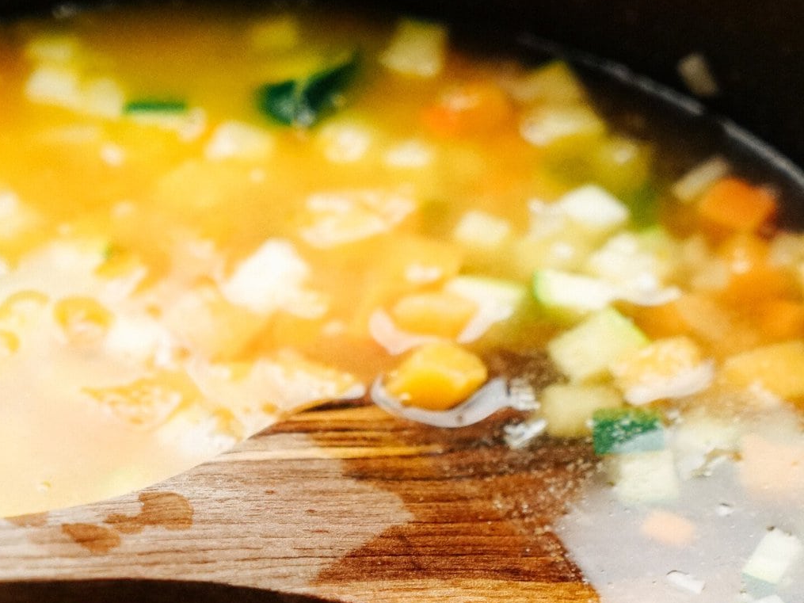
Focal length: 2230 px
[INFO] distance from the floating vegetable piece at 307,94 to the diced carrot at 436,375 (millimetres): 92
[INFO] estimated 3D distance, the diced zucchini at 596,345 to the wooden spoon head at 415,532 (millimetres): 72
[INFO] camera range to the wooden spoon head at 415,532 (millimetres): 343
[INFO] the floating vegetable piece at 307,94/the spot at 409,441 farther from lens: floating vegetable piece at 307,94
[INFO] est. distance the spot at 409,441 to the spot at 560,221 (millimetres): 82
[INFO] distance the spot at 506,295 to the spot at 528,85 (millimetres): 66
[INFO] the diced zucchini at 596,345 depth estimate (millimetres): 398
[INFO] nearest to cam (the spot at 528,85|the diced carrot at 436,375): diced carrot at 436,375
